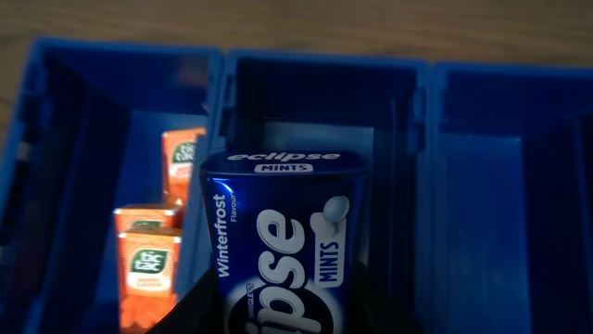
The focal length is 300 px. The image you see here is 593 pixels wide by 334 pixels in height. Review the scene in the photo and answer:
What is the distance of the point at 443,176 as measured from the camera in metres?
0.133

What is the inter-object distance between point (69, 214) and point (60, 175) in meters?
0.023

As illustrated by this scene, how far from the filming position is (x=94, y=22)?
0.826 feet

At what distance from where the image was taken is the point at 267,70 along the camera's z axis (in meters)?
0.160

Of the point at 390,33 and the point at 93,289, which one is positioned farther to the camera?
the point at 390,33

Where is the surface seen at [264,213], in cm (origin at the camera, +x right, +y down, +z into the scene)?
(-0.6, 0.9, 6.1)

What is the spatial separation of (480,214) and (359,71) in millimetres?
134

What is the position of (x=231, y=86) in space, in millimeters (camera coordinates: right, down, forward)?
(-31, -41, 148)

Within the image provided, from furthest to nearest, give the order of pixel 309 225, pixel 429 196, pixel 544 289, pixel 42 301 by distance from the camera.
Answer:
pixel 544 289
pixel 42 301
pixel 429 196
pixel 309 225

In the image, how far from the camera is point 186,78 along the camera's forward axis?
0.175m

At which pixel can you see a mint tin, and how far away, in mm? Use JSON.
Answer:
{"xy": [282, 242], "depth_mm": 62}

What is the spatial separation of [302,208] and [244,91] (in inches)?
4.62

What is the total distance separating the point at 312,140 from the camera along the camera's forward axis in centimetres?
21.5

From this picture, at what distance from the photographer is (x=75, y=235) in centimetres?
17.5

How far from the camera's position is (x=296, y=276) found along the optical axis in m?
0.064

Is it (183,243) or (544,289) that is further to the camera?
(544,289)

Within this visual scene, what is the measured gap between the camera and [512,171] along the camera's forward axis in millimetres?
209

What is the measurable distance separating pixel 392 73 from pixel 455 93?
40 millimetres
